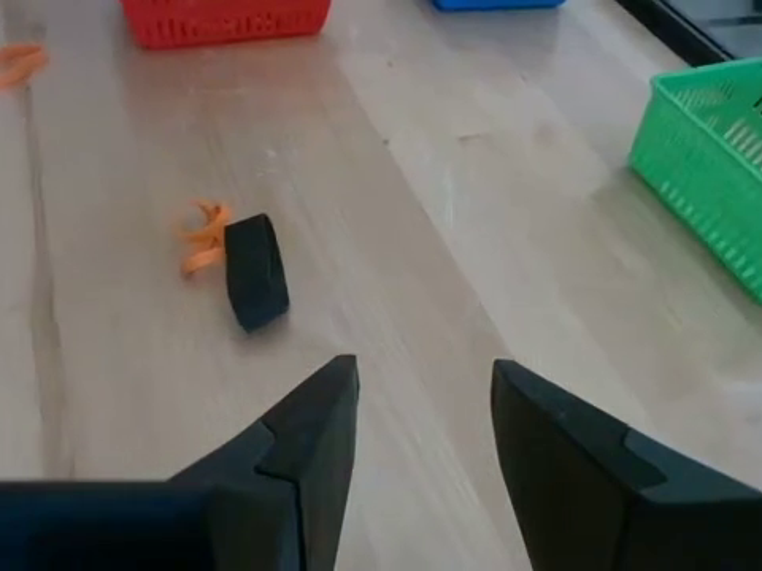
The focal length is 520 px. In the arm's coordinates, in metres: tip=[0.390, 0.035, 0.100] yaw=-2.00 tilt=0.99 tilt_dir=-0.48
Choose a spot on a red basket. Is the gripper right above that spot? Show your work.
Red basket: at (172, 22)
Where the gripper would land: (385, 502)
Offset right in the image ≈ -0.140 m
Offset up in the image ≈ 0.274 m
Image right, in the arm's axes = (cos(yaw), sin(yaw)) = (cos(-2.00), sin(-2.00)) = (-0.416, -0.909)
Image up, in the arm's axes = (-sin(yaw), cos(yaw)) = (0.909, -0.416)
Move = offset right × image right + offset up × image up = -0.140 × (-0.416, -0.909) + 0.274 × (0.909, -0.416) = (0.307, 0.013) m
New position = tip + move = (0.390, 0.035) + (0.307, 0.013) = (0.697, 0.048) m
Distance to move = √(0.307² + 0.013²) = 0.307 m
Lined up (within 0.02 m)? 0.307 ≥ 0.02, so no
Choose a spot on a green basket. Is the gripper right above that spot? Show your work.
Green basket: at (743, 184)
Where the gripper would land: (385, 502)
Offset right in the image ≈ 0.185 m
Offset up in the image ≈ 0.154 m
Image right, in the arm's axes = (cos(yaw), sin(yaw)) = (cos(-2.00), sin(-2.00)) = (-0.416, -0.909)
Image up, in the arm's axes = (-sin(yaw), cos(yaw)) = (0.909, -0.416)
Move = offset right × image right + offset up × image up = 0.185 × (-0.416, -0.909) + 0.154 × (0.909, -0.416) = (0.063, -0.232) m
New position = tip + move = (0.390, 0.035) + (0.063, -0.232) = (0.453, -0.197) m
Distance to move = √(0.063² + (-0.232)²) = 0.240 m
Lined up (within 0.02 m)? 0.240 ≥ 0.02, so no
